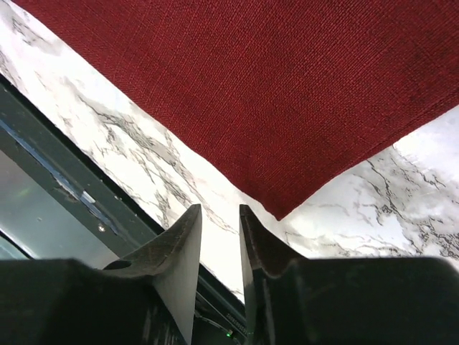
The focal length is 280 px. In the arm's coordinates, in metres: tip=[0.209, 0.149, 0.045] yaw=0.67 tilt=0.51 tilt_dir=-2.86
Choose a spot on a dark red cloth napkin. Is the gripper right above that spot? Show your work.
Dark red cloth napkin: pixel (285, 91)
Spot straight below the gripper: (247, 173)
Offset right in the picture ≈ 0.021 m
Offset up in the picture ≈ 0.060 m
Picture right, in the arm's axes = (cos(yaw), sin(yaw)) = (cos(0.67), sin(0.67)) = (0.784, 0.621)
Picture up, in the arm's axes = (-sin(yaw), cos(yaw)) = (-0.621, 0.784)
Move = offset right × picture right + offset up × picture up = 0.021 × (0.784, 0.621) + 0.060 × (-0.621, 0.784) = (-0.021, 0.060) m
New position = tip + move = (0.209, 0.149) + (-0.021, 0.060) = (0.188, 0.209) m
Distance to move = √((-0.021)² + 0.060²) = 0.064 m
Lined up (within 0.02 m)? 0.064 ≥ 0.02, so no
